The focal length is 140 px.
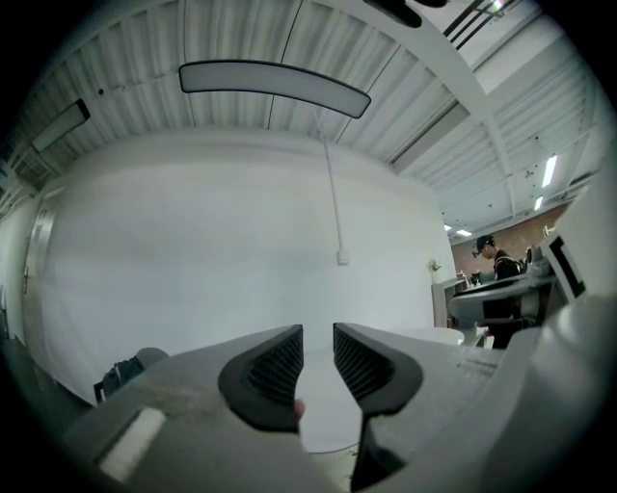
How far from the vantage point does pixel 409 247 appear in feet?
4.140

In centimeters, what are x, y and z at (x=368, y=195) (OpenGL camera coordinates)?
(49.8, 48.8, -123.9)

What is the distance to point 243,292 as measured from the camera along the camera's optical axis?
70.1cm

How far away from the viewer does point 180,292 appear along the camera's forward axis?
579 millimetres

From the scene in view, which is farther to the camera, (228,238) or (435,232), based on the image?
(435,232)

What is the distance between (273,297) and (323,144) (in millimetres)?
1404

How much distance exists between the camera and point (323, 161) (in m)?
1.163

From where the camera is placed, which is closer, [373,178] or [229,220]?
[229,220]

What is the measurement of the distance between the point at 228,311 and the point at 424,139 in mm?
2192

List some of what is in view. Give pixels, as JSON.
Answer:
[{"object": "tabletop", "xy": [327, 425]}]

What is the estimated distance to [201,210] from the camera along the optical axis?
2.363ft

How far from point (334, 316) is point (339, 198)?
854mm

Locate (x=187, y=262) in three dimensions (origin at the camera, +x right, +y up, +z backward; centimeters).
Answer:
(-67.3, -7.0, -62.9)

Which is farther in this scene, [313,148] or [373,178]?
[373,178]

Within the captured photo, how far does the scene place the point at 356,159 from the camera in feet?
4.420

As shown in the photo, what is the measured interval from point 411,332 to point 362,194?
3.849 ft

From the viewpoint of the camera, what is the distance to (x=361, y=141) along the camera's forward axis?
128.5 cm

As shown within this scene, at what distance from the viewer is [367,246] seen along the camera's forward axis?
1068 millimetres
